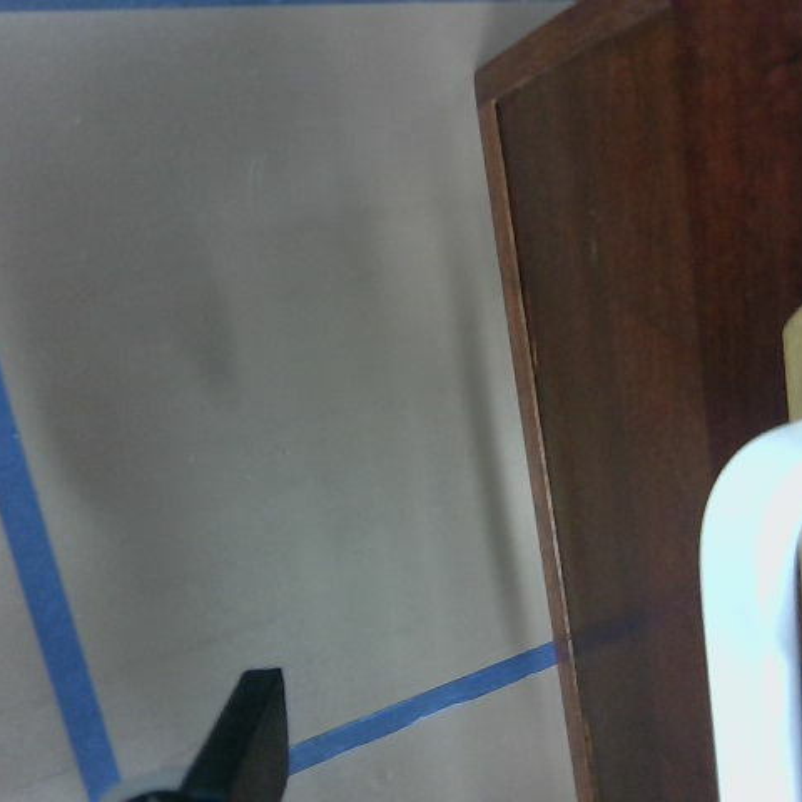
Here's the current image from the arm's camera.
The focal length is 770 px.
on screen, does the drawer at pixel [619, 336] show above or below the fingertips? above
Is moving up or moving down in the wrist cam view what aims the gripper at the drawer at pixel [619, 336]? up
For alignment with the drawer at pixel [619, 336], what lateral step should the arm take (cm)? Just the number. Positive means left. -3.3
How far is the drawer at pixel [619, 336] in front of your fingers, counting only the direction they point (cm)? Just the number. 6.7
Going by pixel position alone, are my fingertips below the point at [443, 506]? yes
